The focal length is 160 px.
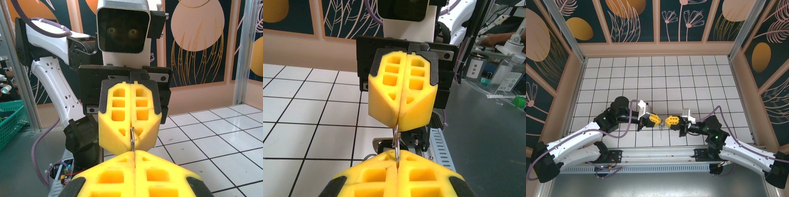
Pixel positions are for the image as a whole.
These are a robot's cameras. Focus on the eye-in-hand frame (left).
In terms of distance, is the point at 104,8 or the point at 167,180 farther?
the point at 104,8

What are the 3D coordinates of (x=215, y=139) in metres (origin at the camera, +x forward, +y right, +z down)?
(0.543, 0.285, 0.132)

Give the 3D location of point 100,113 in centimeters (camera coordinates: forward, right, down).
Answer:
(12.5, -2.3, 1.0)

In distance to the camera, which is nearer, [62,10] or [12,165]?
[12,165]

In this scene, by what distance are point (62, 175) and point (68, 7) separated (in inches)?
23.47

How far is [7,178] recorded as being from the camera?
45.5cm

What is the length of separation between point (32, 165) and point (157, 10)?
21.92 inches

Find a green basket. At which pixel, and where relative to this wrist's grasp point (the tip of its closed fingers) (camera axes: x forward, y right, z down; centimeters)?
(12, 119), offset (54.0, -47.0, 4.1)

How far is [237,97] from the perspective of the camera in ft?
2.801

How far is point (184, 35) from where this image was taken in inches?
28.65

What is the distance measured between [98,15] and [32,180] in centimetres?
49.2

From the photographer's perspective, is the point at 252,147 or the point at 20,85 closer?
the point at 252,147

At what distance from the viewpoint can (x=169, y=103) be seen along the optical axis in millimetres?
812

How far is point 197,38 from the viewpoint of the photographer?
2.435 feet

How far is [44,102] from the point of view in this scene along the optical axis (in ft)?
2.324

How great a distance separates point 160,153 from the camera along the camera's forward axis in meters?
0.500

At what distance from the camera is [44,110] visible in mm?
720

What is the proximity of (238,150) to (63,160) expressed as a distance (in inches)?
21.14
